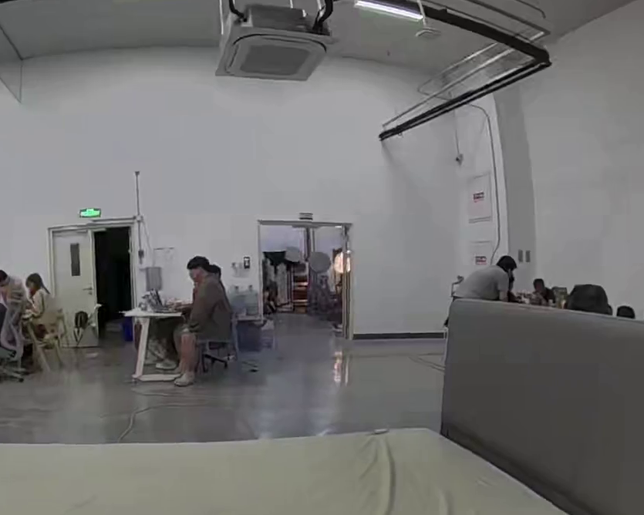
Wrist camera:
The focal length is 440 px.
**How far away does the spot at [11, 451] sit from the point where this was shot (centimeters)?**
Maybe 110.4cm.

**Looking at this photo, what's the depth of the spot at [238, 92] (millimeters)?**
I'd estimate 7323mm.

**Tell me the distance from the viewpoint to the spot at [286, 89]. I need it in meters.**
Around 7.620m.

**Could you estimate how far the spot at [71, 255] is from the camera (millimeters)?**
Roughly 6219mm from the viewpoint.

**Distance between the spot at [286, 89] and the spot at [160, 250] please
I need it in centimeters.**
Roughly 363.1cm in a straight line.

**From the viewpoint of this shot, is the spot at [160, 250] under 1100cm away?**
yes

